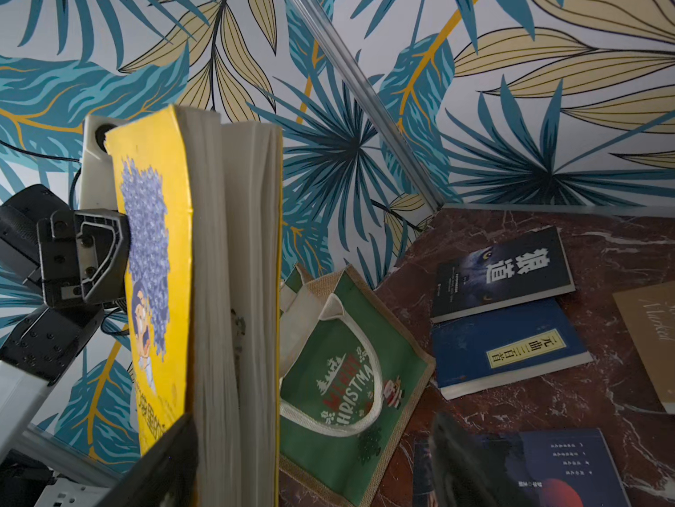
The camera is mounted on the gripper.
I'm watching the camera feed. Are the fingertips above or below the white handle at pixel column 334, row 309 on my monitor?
Below

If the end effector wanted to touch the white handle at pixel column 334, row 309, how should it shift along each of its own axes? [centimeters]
Right by 2.9 cm, down by 15.2 cm, forward by 26.8 cm

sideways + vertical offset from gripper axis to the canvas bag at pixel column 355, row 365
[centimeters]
Right by 6.2 cm, down by 24.0 cm

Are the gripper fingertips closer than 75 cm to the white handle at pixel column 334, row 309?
Yes

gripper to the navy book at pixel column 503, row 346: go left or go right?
Right

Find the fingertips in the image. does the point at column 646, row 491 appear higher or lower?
Lower

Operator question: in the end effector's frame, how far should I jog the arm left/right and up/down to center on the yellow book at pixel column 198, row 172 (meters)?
Left by 0.038 m, up by 0.066 m

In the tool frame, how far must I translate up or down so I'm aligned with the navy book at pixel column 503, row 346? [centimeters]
Down by 21.6 cm

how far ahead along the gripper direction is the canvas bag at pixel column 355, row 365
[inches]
Roughly 10.4 in

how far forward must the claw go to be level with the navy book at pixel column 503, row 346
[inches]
Roughly 10.8 in

